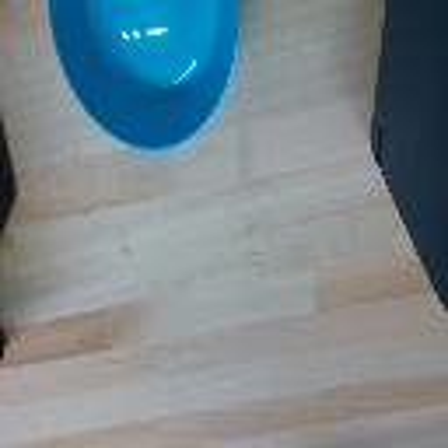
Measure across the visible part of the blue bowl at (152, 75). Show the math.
Physical size ~ 11.1 cm
Opposite edges: (68, 75), (229, 75)
Apparent size = 229 - 68 = 161 px
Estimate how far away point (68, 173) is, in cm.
35.0
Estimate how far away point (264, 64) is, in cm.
33.3
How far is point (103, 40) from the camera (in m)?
0.318
